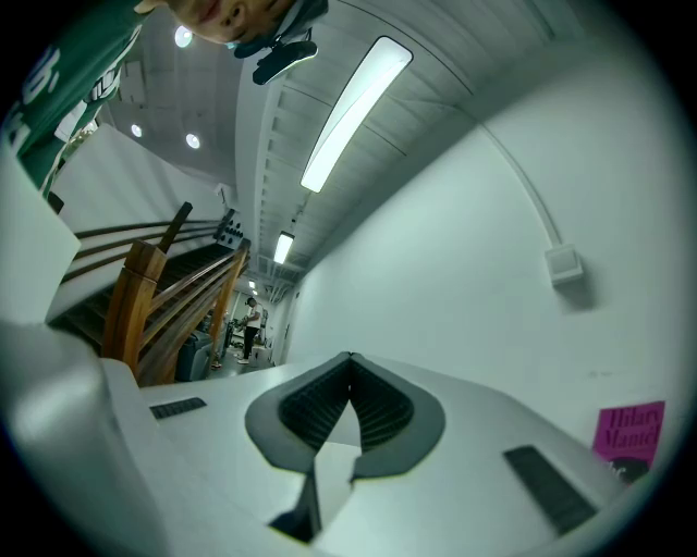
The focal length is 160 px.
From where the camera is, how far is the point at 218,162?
278.0 centimetres

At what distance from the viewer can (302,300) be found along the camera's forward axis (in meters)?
2.79

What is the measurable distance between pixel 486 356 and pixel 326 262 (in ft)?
6.57

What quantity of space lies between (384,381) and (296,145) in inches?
68.66

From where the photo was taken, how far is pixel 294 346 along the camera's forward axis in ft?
7.65

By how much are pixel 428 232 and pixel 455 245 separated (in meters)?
0.18

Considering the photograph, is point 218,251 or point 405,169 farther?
point 218,251

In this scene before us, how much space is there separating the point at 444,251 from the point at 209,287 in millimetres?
2720

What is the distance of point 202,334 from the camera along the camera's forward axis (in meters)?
1.73

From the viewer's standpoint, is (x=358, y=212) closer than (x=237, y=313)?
Yes

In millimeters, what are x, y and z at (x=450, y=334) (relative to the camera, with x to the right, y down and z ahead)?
(336, 198, 483)

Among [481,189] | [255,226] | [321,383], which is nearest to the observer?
[321,383]

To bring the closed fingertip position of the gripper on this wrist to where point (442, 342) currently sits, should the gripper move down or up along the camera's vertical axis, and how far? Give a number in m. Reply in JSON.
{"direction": "down", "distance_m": 0.176}

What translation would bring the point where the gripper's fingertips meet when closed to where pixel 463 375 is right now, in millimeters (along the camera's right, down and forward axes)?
(347, 248, 283)

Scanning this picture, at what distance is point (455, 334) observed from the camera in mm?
466

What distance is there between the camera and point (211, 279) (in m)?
1.79

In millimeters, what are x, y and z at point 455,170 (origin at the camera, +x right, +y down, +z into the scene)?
(522, -519, 646)

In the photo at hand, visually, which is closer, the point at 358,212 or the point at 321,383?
the point at 321,383

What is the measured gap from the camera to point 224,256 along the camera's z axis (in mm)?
1784

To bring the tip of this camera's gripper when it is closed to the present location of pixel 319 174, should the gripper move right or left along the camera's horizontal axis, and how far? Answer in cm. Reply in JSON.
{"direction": "left", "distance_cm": 22.2}

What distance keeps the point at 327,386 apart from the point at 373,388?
0.96 inches

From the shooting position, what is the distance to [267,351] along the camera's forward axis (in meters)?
3.77

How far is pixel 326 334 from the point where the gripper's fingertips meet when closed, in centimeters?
141.2

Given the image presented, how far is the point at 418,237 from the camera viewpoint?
0.78 meters

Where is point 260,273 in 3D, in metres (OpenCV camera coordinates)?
(-2.174, -0.042, 3.743)

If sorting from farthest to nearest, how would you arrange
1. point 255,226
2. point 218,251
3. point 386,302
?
1. point 218,251
2. point 255,226
3. point 386,302

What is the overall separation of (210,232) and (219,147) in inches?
83.67
